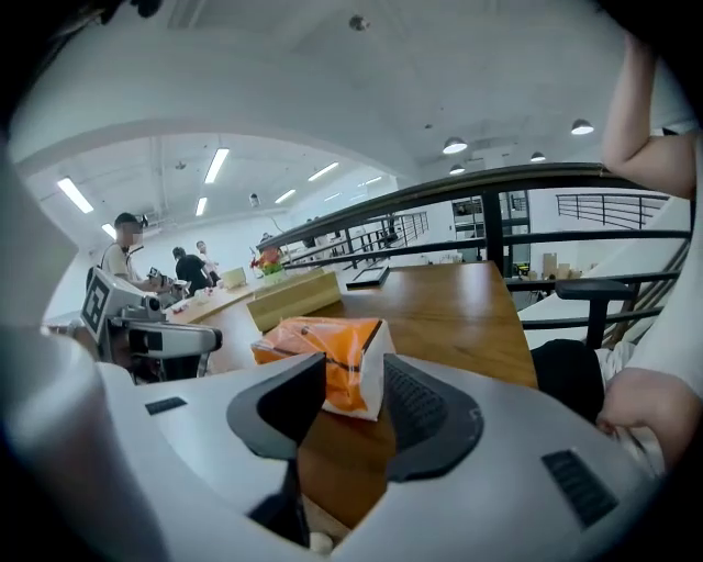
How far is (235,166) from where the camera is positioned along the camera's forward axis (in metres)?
3.065

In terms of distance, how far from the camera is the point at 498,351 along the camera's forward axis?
0.528ft

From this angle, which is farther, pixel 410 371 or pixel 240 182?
pixel 240 182

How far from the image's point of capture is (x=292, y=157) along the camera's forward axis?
12.186 feet

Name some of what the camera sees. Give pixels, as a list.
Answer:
- pack (349,349)

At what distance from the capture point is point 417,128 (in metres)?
2.884

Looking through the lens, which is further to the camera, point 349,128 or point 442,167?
point 442,167

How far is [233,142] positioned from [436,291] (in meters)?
4.242

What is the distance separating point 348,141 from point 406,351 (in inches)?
117.70

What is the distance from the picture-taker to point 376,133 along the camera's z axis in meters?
2.764

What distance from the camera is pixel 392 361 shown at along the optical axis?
0.091 meters

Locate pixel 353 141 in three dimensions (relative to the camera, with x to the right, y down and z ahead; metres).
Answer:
(0.011, -2.218, 2.278)

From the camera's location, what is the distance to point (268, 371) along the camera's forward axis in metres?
0.070

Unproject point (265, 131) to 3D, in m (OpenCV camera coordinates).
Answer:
(-0.897, -1.500, 1.268)

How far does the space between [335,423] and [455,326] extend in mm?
217

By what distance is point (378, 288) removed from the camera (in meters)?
0.467

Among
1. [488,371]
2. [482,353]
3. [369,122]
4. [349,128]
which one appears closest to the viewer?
[488,371]

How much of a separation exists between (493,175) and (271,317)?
29.53 inches
